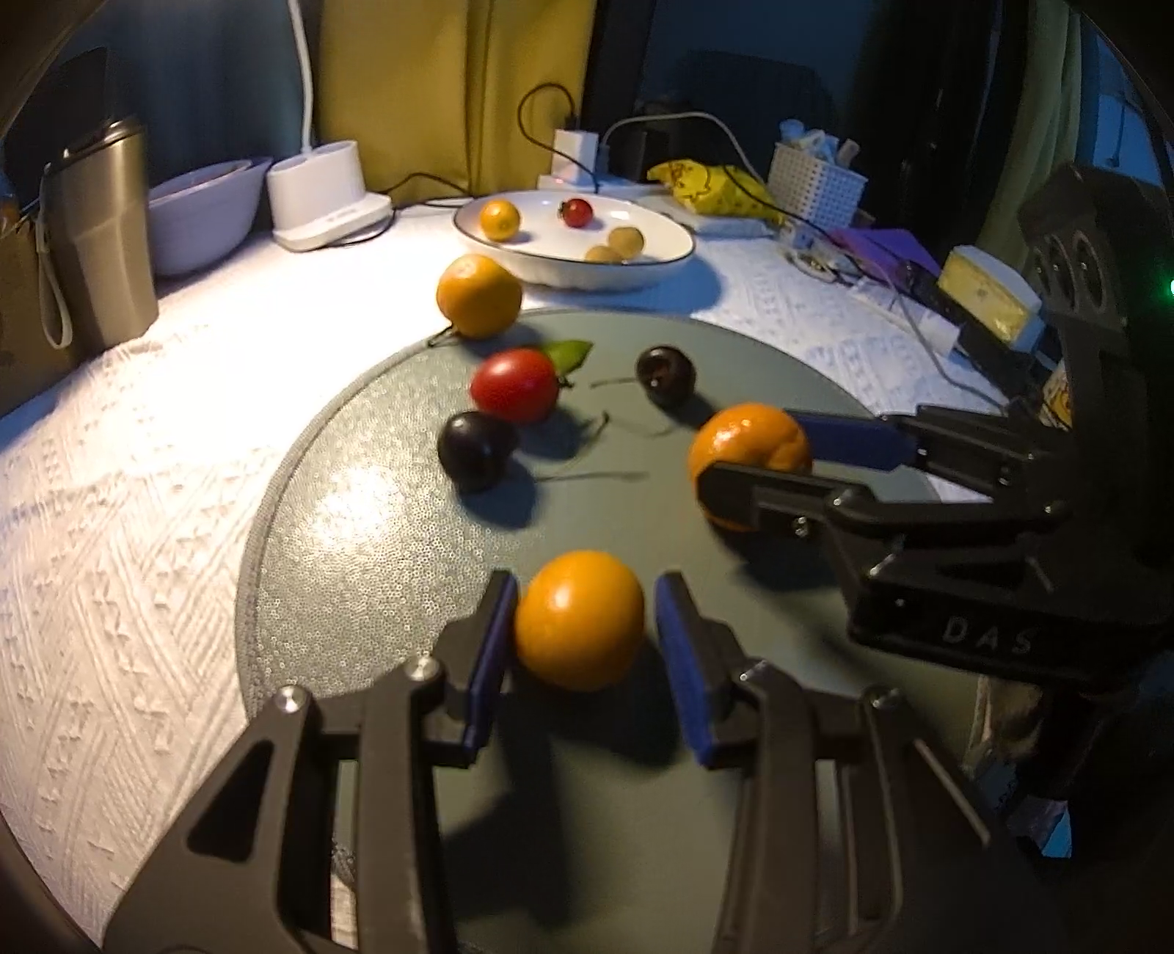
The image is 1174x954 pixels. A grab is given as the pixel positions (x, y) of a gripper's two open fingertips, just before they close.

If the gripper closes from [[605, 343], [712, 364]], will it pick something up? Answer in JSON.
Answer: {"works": false, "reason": "misses"}

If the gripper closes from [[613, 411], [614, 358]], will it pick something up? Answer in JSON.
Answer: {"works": false, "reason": "slips"}

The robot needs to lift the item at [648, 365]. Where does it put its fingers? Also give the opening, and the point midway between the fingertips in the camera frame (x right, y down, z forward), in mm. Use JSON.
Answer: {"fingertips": [[619, 378], [703, 400]], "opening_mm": 40, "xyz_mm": [35, -39, 201]}

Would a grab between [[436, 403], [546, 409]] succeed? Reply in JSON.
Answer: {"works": false, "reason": "misses"}

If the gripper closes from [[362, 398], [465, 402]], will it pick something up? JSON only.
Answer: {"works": false, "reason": "misses"}

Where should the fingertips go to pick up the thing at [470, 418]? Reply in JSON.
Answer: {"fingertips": [[409, 470], [549, 462]]}

